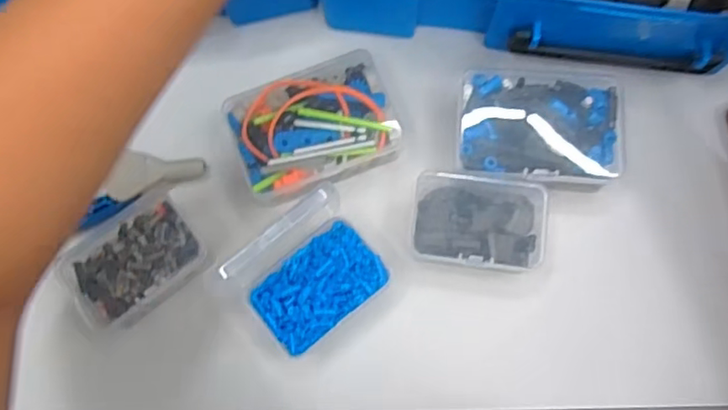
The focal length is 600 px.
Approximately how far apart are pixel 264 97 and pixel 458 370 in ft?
0.65

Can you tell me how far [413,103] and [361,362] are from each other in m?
0.16

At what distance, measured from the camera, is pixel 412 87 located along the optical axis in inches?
15.14

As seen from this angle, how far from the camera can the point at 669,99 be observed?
38.3 centimetres

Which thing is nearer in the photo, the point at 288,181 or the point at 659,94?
the point at 288,181

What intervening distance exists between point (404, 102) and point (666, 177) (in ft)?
0.56

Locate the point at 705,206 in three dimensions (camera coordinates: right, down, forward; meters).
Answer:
(0.210, 0.001, 0.370)

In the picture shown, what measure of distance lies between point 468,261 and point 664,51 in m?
0.17

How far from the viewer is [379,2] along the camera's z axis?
0.36 m

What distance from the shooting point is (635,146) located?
14.92 inches

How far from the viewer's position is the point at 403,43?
0.39 metres

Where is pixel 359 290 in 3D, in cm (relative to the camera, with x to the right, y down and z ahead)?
(-0.3, 4.7, 33.3)

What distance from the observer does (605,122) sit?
353mm

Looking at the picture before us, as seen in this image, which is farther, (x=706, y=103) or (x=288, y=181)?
(x=706, y=103)

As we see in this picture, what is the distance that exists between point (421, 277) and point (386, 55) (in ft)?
0.47

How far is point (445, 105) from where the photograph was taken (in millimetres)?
382

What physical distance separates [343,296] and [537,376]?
125mm

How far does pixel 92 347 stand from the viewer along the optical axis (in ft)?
1.14

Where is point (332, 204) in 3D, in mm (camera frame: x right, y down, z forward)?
(-18, 0, 341)

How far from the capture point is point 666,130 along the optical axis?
1.249 ft
